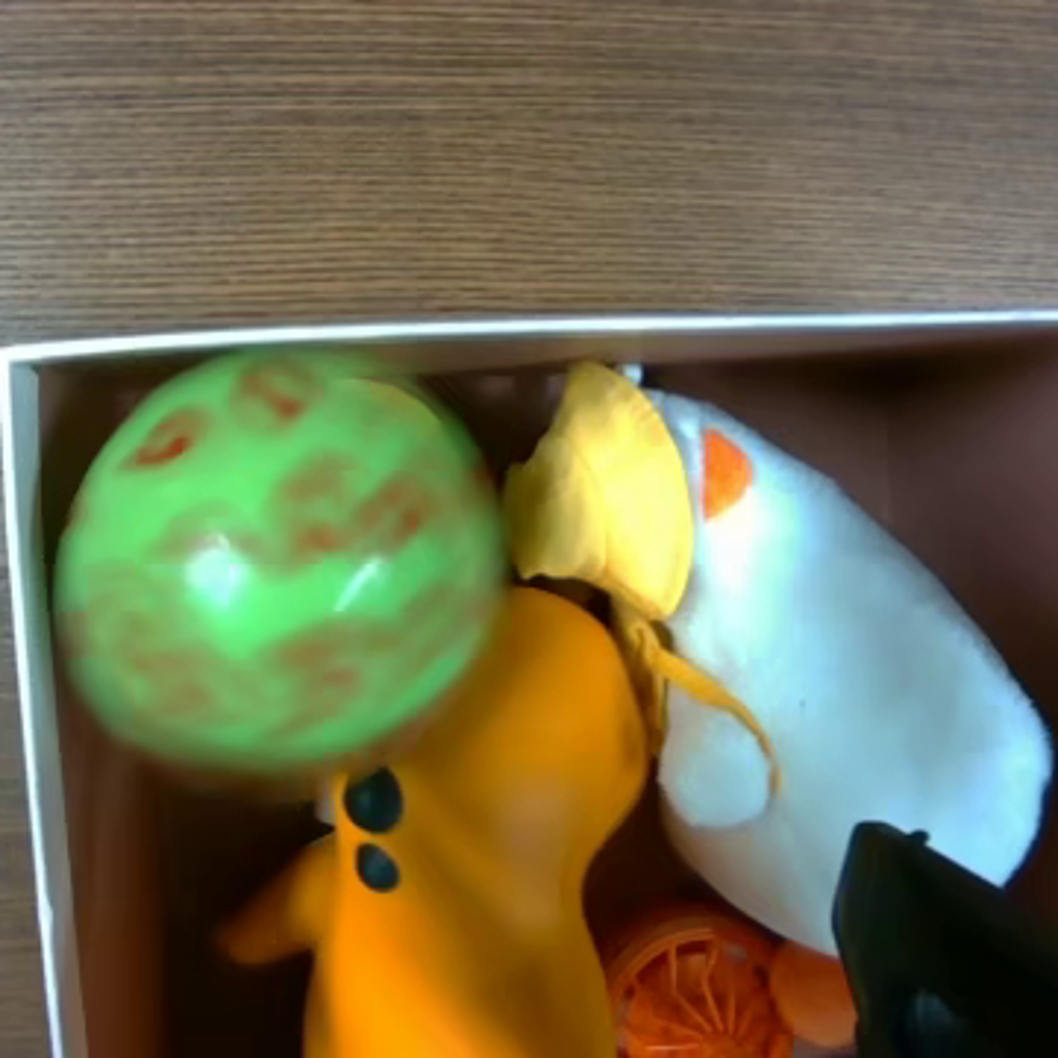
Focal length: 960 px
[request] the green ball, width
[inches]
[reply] 2.7
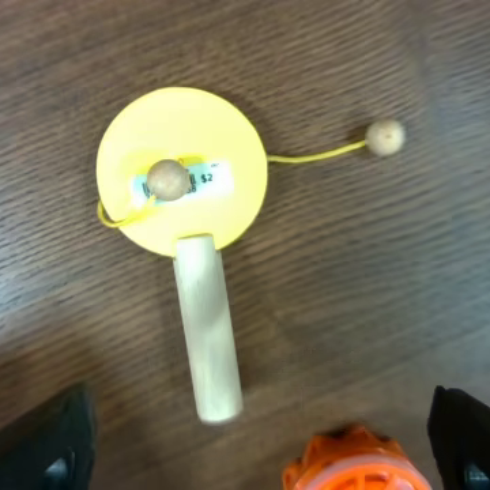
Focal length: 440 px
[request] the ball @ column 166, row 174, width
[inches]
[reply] 0.5
